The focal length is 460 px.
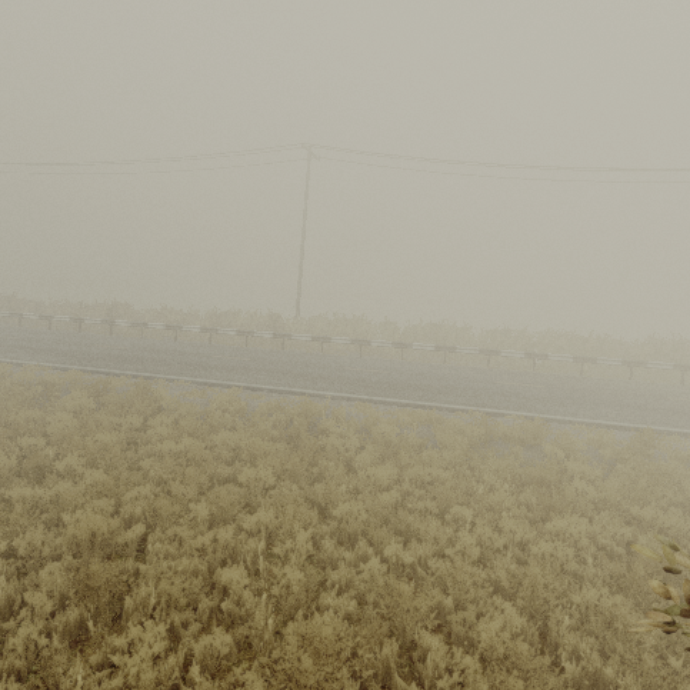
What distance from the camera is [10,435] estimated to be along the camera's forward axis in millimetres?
10155

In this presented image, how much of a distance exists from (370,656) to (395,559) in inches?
71.1

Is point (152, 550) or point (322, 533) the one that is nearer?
point (152, 550)

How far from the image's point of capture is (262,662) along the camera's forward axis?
4.86m

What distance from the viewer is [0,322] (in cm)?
2867

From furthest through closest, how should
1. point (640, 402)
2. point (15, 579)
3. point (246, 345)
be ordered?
point (246, 345) → point (640, 402) → point (15, 579)

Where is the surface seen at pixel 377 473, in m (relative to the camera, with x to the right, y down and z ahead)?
(0.62, 2.40, 8.89)

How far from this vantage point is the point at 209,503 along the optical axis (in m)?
7.65

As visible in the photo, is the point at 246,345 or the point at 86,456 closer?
the point at 86,456

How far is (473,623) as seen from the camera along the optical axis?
5.66 m

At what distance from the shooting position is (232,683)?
461 cm

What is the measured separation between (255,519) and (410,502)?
9.86 feet

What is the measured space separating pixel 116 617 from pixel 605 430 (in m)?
12.4

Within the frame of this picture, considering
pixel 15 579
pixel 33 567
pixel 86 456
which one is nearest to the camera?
pixel 15 579

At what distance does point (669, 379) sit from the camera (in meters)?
21.7

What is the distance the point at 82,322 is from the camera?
25074 mm

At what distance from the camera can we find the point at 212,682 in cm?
454

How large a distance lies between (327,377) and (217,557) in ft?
34.9

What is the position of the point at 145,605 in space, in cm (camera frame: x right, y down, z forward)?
(-235, 302, 558)

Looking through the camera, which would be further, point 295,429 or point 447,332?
point 447,332

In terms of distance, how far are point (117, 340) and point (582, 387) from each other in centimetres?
2093
